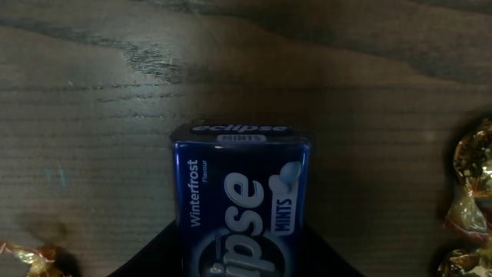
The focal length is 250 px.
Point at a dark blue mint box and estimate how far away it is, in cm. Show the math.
Pixel: (240, 201)
Endpoints: (177, 200), (304, 200)
Span in pixels = 304 − 177 = 127 px
Physical span ≈ 3.6 cm
Depth = focal length × physical span / span in pixels = 250 × 3.6 / 127 = 7.1 cm
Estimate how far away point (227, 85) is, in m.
0.09
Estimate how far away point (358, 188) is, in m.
0.10
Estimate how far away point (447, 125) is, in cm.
9.0
